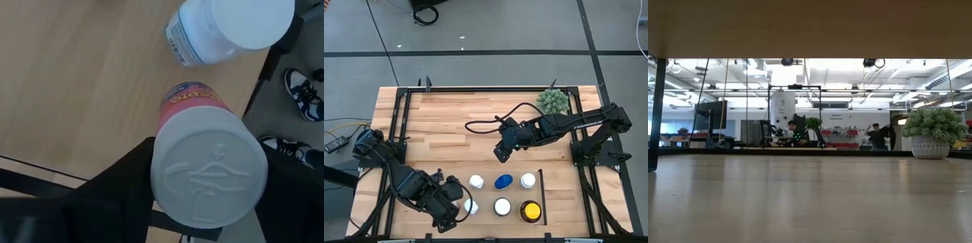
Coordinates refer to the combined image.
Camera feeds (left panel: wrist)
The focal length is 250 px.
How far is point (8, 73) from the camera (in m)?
0.166
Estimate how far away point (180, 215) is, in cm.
8.4
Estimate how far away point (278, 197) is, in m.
0.075
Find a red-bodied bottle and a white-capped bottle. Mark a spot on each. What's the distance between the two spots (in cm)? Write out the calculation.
Red-bodied bottle: pixel (208, 162), depth ≈ 8.0 cm
White-capped bottle: pixel (234, 13), depth ≈ 10.6 cm
Gap across the image ≈ 6.0 cm
Depth gap = 10.6 − 8.0 = 2.6 cm
Straight-line distance = √(gap across the image² + depth gap²) = √(6.0² + 2.6²) = 6.5 cm
